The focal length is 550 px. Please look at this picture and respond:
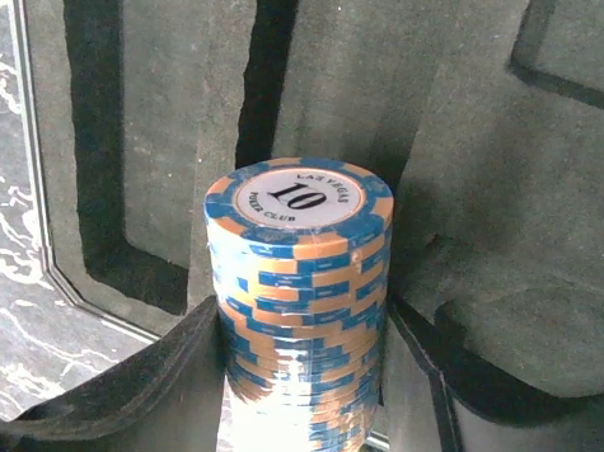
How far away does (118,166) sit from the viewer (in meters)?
0.18

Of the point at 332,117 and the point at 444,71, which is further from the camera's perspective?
the point at 332,117

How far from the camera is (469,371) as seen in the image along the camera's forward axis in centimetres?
8.9

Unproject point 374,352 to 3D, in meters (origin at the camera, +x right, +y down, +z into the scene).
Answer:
(0.016, 0.029, 0.124)

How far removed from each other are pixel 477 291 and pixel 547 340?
2.7 cm

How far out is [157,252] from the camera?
19.9 centimetres

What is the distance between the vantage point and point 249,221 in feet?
0.35

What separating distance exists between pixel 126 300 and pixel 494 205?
12.5 centimetres

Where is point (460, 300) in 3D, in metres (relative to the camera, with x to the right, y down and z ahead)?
(0.044, 0.021, 0.152)

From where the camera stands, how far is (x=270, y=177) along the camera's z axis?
0.397 feet

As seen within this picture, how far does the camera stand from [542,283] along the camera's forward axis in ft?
0.47

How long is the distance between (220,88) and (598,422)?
11.2 centimetres

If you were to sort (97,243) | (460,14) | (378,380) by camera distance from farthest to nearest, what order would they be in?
(97,243), (378,380), (460,14)

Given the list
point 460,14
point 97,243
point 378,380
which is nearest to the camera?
point 460,14

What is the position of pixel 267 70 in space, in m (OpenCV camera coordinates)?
(-0.008, -0.038, 0.134)

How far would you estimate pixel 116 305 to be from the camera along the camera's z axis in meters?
0.19

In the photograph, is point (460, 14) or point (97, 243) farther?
point (97, 243)

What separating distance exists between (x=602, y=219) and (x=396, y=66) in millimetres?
57

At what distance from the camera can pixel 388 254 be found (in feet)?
0.37

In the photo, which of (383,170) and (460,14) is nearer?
(460,14)

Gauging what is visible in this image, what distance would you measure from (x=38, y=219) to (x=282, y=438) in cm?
19.1

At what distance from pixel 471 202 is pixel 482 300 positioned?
39 mm

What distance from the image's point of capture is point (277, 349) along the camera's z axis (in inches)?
4.41
